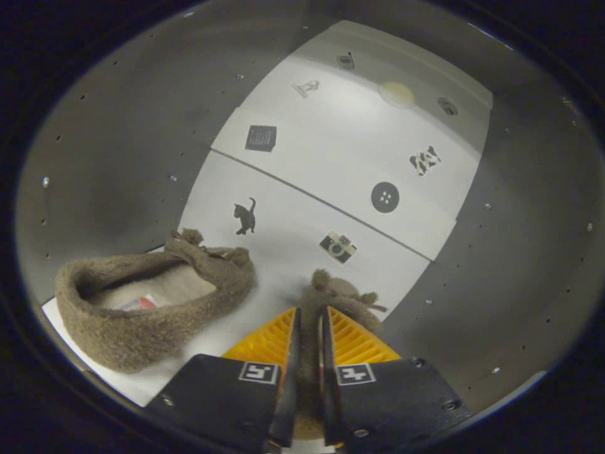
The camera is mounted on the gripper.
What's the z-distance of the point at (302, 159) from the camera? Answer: 24.1 centimetres.
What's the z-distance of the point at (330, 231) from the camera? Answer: 25.6 centimetres.
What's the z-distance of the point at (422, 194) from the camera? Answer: 23.8 centimetres.
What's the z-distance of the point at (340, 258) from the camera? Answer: 26.1 centimetres.
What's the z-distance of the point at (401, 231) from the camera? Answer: 24.8 centimetres.
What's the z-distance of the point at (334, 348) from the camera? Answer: 9.1 centimetres.
